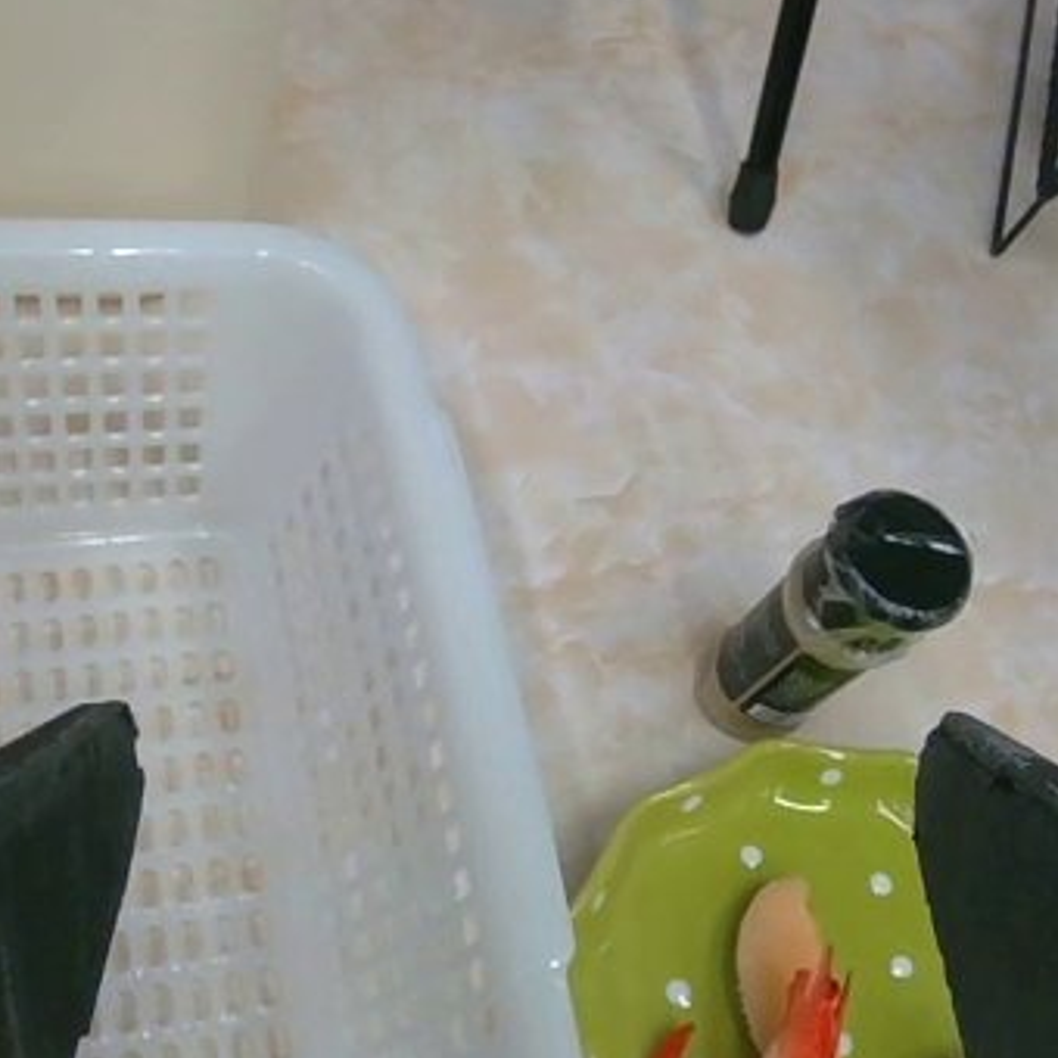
Express the location of the black-lidded jar relative to the camera as a 3D vector in inches, with the axes being x right, y down, z forward.
(3.7, 0.2, 13.8)

